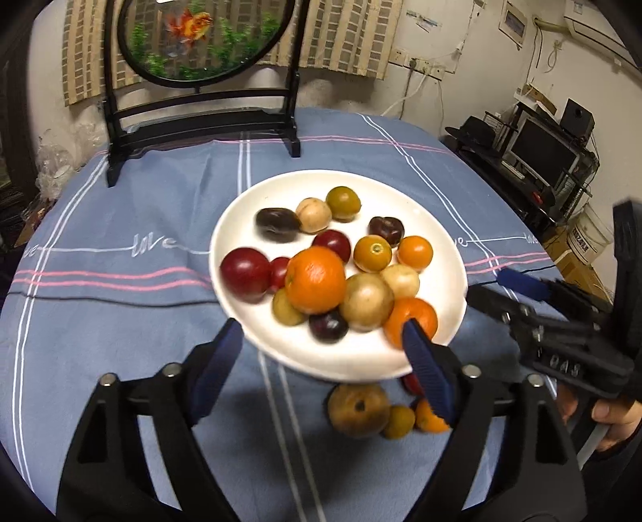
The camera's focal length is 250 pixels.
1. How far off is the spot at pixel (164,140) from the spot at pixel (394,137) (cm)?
48.3
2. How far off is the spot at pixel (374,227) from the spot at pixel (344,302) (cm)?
11.4
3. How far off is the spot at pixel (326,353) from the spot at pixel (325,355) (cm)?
0.3
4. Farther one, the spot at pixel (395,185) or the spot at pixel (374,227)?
spot at pixel (395,185)
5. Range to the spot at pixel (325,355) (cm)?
18.0
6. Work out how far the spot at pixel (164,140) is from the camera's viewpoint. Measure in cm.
34.7
